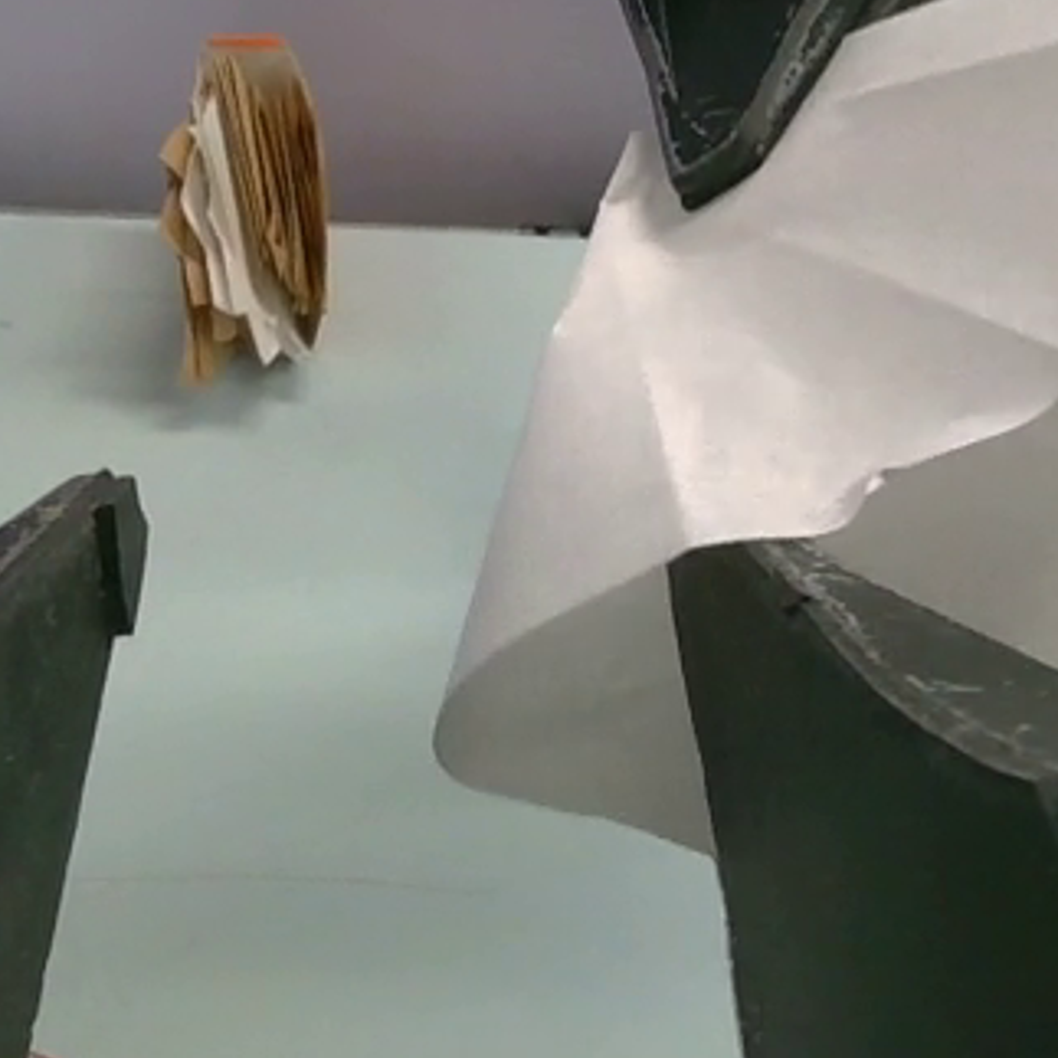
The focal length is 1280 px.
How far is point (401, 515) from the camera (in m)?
0.661
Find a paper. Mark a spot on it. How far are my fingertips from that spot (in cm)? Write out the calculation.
Where the fingertips would meet: at (391, 502), depth ≈ 14.9 cm
Paper: at (247, 224), depth ≈ 67.8 cm
Ahead = object depth − fingertip depth = 67.8 − 14.9 = 52.9 cm
Right of the fingertips ≈ -8.3 cm
Down from the fingertips ≈ -8.4 cm
Distance = √(ahead² + right² + down²) = √(52.9² + (-8.3)² + (-8.4)²) = 54.2 cm
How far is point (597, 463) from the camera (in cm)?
14.3
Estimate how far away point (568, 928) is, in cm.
50.7
